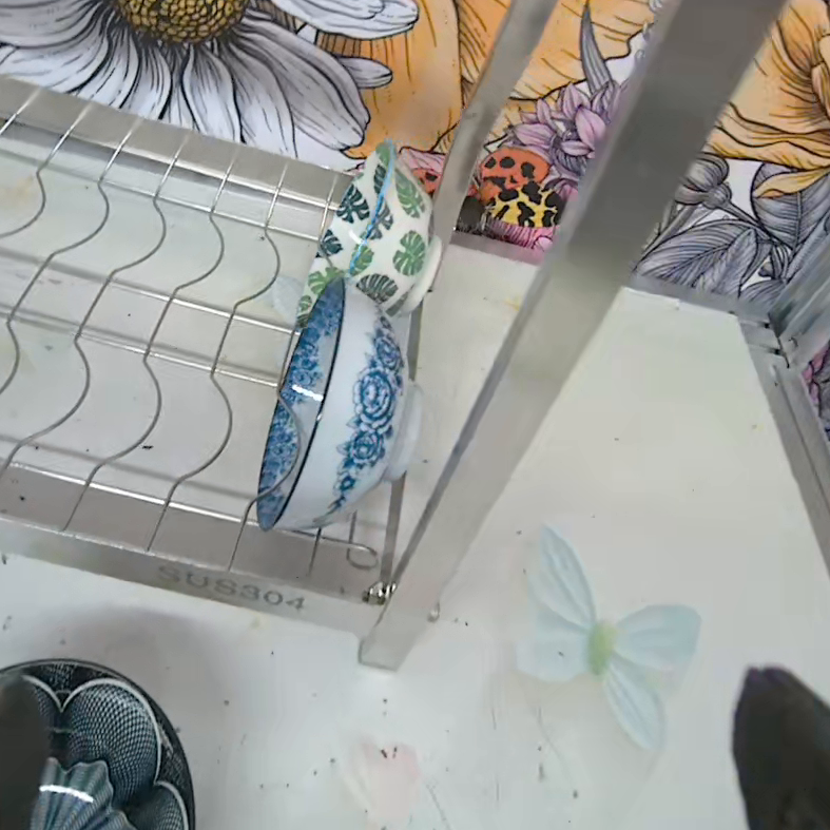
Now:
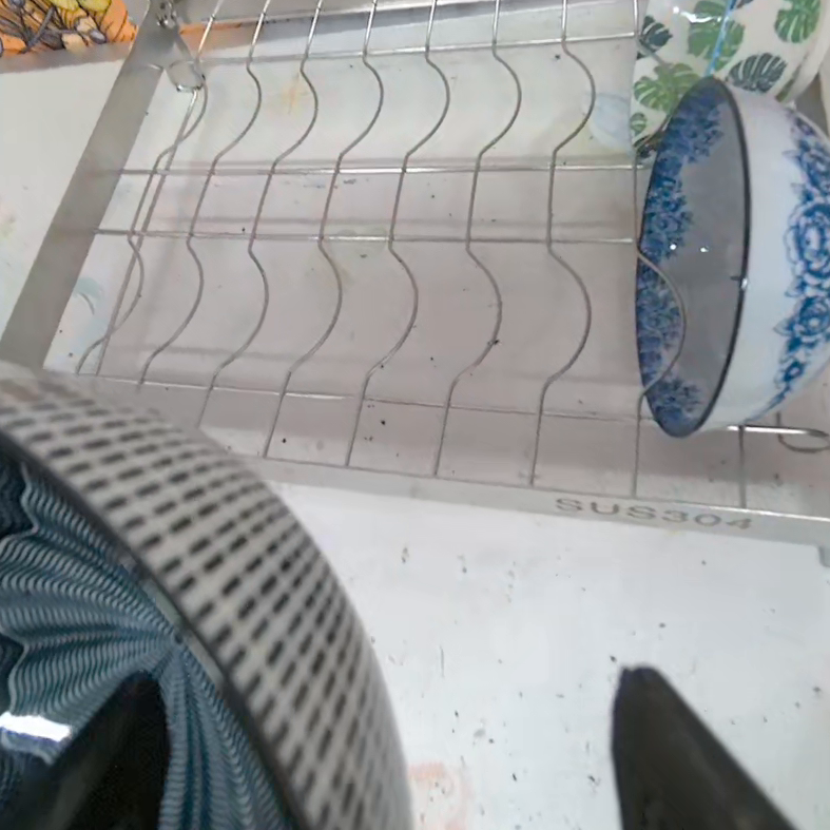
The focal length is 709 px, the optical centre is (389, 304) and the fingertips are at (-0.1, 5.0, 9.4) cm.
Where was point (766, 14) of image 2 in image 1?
[388, 249]
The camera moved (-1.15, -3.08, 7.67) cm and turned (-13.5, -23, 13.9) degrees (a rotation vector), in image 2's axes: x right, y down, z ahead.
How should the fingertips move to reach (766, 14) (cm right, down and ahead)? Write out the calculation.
Same point in image 1: (388, 249)
Lens distortion: small
With the camera's turn undone = (388, 249) rotated by (13.5, 23, -13.9) degrees = (657, 26)
Parallax in x = 657 - 766 = -109 px
Pixels from centre = 657 - 389 = 268 px
Depth = (focal length * move right - pixels from centre * move ahead) / parallax = (709 * (-1.15) - 268 * 7.67) / (-109) = (-815.35 - 2055.56) / (-109) = -2870.91 / (-109) = 26.3 cm
Right of the camera: about 14.0 cm
Down from the camera: about -10.2 cm
From the fingertips = (right, down, depth) - fingertips = (14.0, -10.2, 26.3) - (-0.1, 5.0, 9.4) = (14.1, -15.2, 16.9) cm
Between the fingers? no
